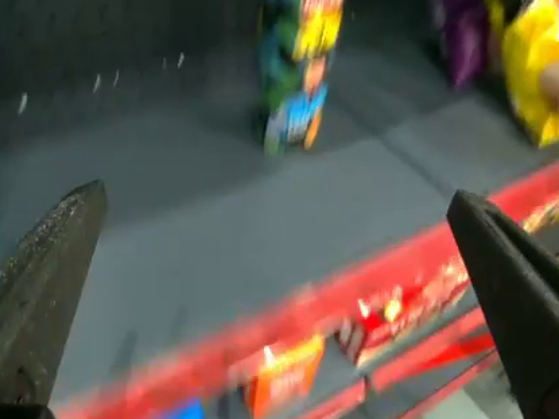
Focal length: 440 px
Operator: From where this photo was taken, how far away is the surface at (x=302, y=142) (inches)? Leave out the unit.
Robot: 17.5
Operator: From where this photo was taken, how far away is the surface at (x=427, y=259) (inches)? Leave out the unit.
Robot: 15.3
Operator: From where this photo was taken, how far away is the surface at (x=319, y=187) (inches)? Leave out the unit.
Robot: 16.7
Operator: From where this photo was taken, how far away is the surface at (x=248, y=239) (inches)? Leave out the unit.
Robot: 14.7
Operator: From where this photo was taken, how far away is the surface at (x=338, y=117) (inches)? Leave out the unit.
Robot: 19.6
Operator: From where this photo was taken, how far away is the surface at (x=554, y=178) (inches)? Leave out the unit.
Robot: 18.7
